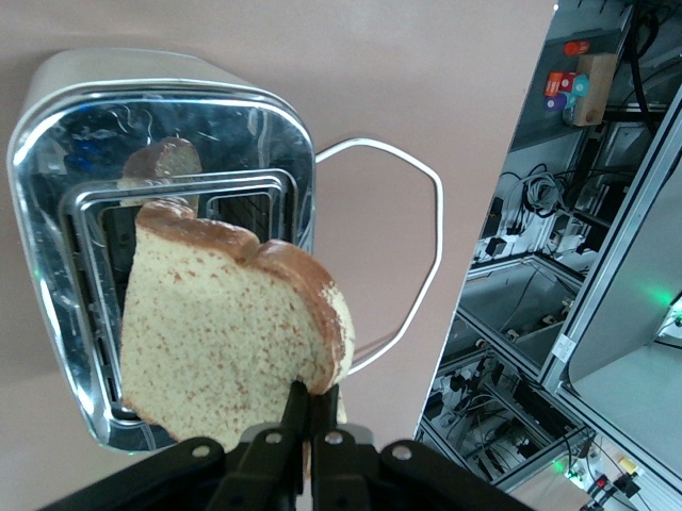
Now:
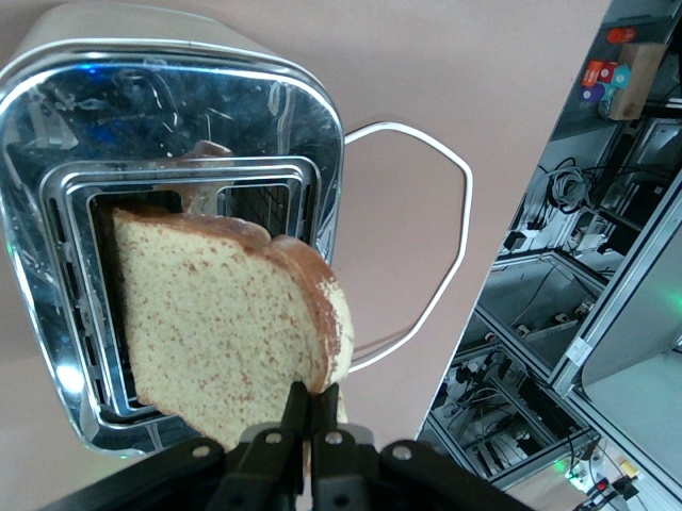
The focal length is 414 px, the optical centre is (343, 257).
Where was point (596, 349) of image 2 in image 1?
[579, 344]
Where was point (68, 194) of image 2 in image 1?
[83, 210]
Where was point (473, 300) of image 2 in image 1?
[454, 303]
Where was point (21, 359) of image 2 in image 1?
[25, 380]
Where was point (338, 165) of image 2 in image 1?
[311, 175]
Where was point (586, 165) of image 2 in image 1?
[557, 170]
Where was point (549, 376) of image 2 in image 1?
[538, 375]
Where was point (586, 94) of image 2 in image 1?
[550, 103]
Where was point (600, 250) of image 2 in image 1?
[579, 251]
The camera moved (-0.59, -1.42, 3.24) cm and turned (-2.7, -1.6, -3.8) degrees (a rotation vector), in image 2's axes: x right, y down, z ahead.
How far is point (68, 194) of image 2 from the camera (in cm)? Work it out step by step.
Same point in image 1: (83, 210)
Lens distortion: small
Without the rotation = (83, 210) rotated by (2.7, 1.6, 3.8) degrees = (101, 174)
Shift in x = 101 - 68 = 33 px
Pixels from centre = 101 - 343 = -242 px
Depth = (focal length · move right - pixels from centre · move ahead) / shift = (414 · (-0.59) - (-242) · 3.24) / 33 = (-244.26 - (-784.08)) / 33 = 539.82 / 33 = 16.4 cm
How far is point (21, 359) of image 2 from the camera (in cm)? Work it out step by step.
Same point in image 1: (25, 380)
Lens distortion: small
Without the rotation = (25, 380) rotated by (2.7, 1.6, 3.8) degrees = (40, 337)
Shift in y = 337 - 359 = -22 px
Pixels from centre = 337 - 257 = 80 px
Depth = (focal length · move down - pixels from centre · move ahead) / shift = (414 · (-1.42) - 80 · 3.24) / (-22) = (-587.88 - 259.2) / (-22) = -847.08 / (-22) = 38.5 cm
